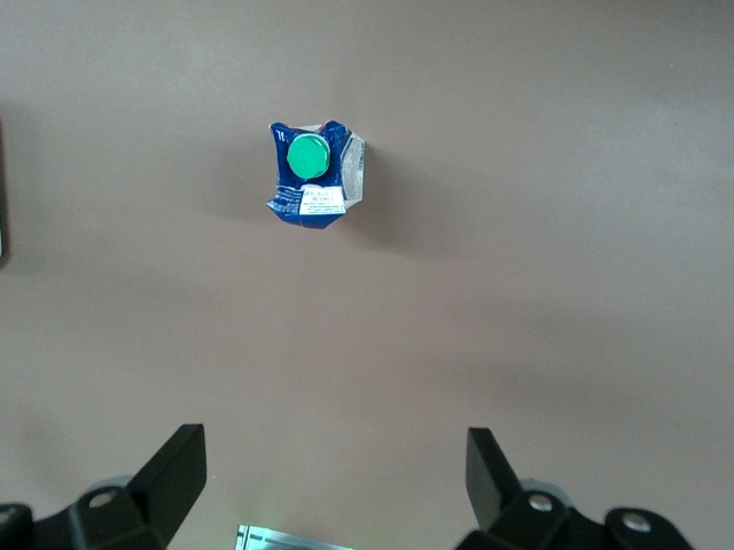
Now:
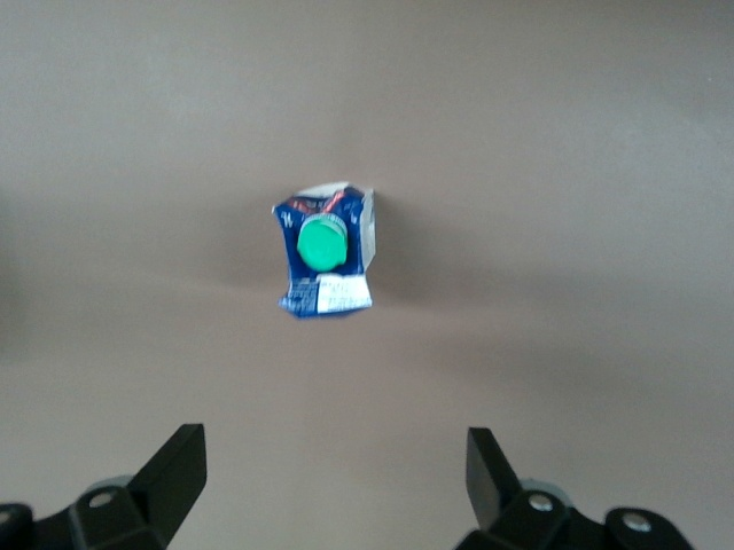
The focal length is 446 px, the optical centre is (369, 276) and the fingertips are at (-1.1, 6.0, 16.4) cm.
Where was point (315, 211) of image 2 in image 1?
[306, 132]
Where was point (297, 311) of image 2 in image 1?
[282, 212]
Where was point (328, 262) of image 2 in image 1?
[311, 172]
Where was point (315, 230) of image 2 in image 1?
[303, 145]
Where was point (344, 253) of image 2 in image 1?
[326, 166]
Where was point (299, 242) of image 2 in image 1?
[289, 154]
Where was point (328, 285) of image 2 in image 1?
[310, 194]
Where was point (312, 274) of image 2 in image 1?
[298, 184]
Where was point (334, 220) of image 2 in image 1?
[320, 138]
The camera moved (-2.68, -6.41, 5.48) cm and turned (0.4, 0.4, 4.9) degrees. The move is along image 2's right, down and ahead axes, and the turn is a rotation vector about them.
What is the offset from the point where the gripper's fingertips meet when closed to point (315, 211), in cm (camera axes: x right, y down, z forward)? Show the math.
In image 1: (306, 132)
Lens distortion: small
Without the rotation = (306, 132) rotated by (-0.4, -0.4, -4.9) degrees = (291, 141)
Parallax in y = 141 - 211 = -70 px
Pixels from centre = 141 - 276 = -135 px
Depth = (focal length * move down - pixels from centre * move ahead) / parallax = (446 * (-6.41) - (-135) * 5.48) / (-70) = (-2858.86 - (-739.8)) / (-70) = -2119.06 / (-70) = 30.3 cm
Right of the camera = (x - centre x) * depth / focal length = (315 - 369) * 30.3 / 446 = -3.7 cm
Down from the camera = (y - centre y) * depth / focal length = (211 - 276) * 30.3 / 446 = -4.4 cm
Offset = (right, down, depth) - fingertips = (-3.7, -4.4, 30.3) - (-1.1, 6.0, 16.4) = (-2.6, -10.4, 13.9) cm
Would closing now pinch that exact spot? no
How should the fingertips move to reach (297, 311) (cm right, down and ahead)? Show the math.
In image 1: (282, 212)
Lens distortion: small
Without the rotation = (282, 212) rotated by (-0.4, -0.4, -4.9) degrees = (274, 223)
Parallax in y = 223 - 311 = -88 px
Pixels from centre = 223 - 276 = -53 px
Depth = (focal length * move down - pixels from centre * move ahead) / parallax = (446 * (-6.41) - (-53) * 5.48) / (-88) = (-2858.86 - (-290.44)) / (-88) = -2568.42 / (-88) = 29.2 cm
Right of the camera = (x - centre x) * depth / focal length = (297 - 369) * 29.2 / 446 = -4.7 cm
Down from the camera = (y - centre y) * depth / focal length = (311 - 276) * 29.2 / 446 = 2.3 cm
Offset = (right, down, depth) - fingertips = (-4.7, 2.3, 29.2) - (-1.1, 6.0, 16.4) = (-3.6, -3.7, 12.8) cm
Would closing now pinch that exact spot? no
